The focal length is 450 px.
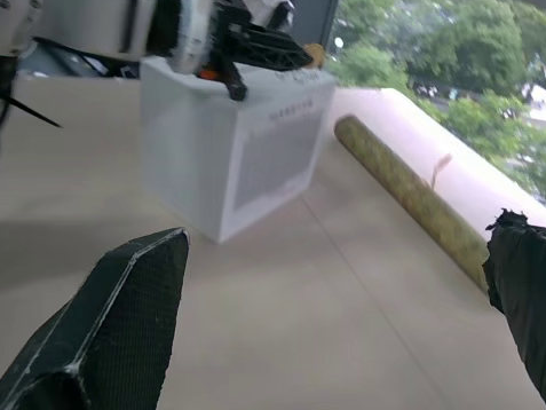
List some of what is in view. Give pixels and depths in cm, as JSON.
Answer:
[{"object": "white box", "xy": [235, 150], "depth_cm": 38.7}]

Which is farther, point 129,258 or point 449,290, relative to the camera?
point 449,290

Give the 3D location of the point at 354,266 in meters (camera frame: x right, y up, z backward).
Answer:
(0.082, -0.062, -0.460)

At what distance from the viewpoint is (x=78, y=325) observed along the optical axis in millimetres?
64

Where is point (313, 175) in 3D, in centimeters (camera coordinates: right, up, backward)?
(5.1, 3.7, -58.0)

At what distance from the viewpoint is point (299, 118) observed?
1.472 ft

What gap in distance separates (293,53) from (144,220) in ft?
0.70

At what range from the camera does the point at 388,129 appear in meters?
0.74

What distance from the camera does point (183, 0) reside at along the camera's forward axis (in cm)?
30.3

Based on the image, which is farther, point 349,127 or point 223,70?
point 349,127

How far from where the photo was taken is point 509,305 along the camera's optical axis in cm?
9.0

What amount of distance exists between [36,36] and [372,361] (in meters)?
0.33

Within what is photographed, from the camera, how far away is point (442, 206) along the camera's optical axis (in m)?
0.52

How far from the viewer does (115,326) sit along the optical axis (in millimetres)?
68

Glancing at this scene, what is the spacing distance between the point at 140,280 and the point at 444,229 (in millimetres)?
479

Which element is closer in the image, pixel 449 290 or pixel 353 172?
pixel 449 290

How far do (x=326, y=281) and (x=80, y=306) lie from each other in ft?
1.25

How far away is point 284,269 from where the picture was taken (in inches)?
17.32
